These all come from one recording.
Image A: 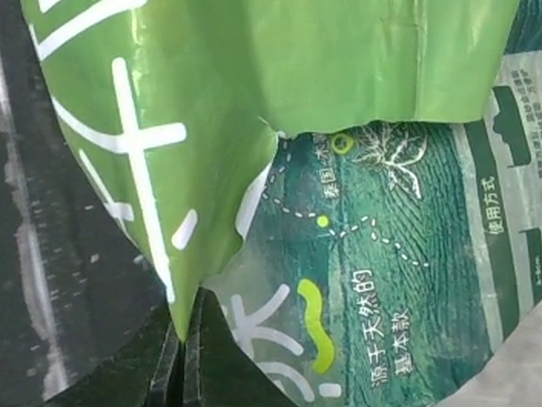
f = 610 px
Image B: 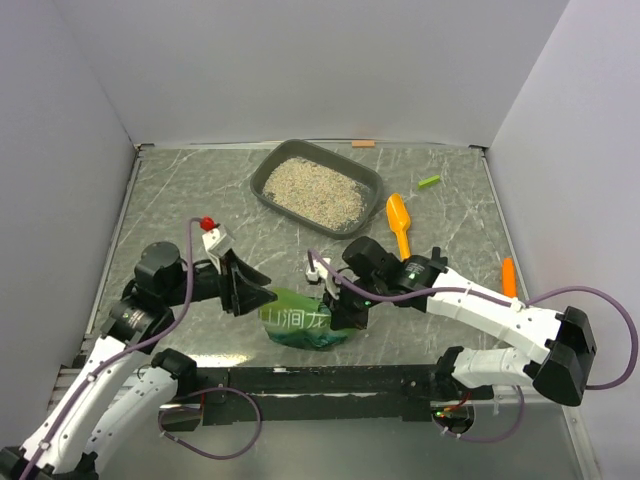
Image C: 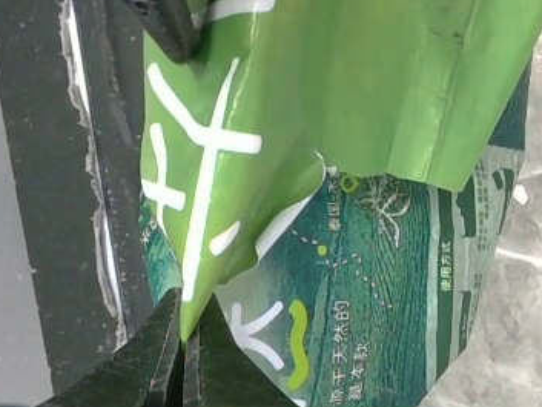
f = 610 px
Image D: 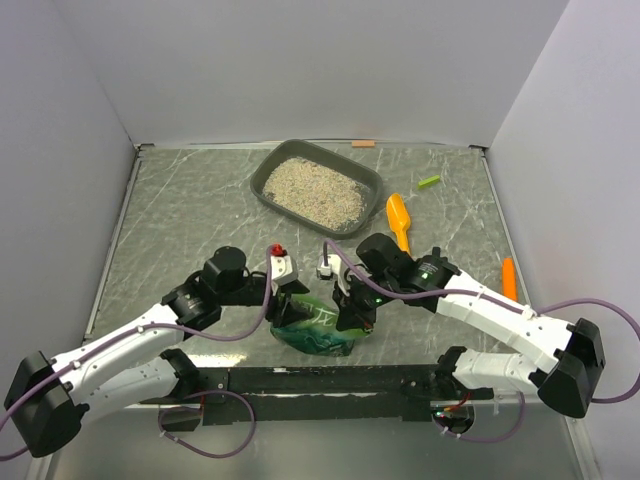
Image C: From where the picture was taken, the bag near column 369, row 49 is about 5.5 inches away.
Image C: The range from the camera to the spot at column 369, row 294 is 6.7 inches.
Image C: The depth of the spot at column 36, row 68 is 12.6 inches.
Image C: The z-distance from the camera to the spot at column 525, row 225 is 10.5 inches.
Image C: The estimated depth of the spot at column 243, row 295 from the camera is 5.8 inches.
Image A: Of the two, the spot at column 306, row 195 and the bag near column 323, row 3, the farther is the spot at column 306, row 195.
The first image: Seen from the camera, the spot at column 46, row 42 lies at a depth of 4.5 inches.
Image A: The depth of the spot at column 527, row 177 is 6.5 inches.
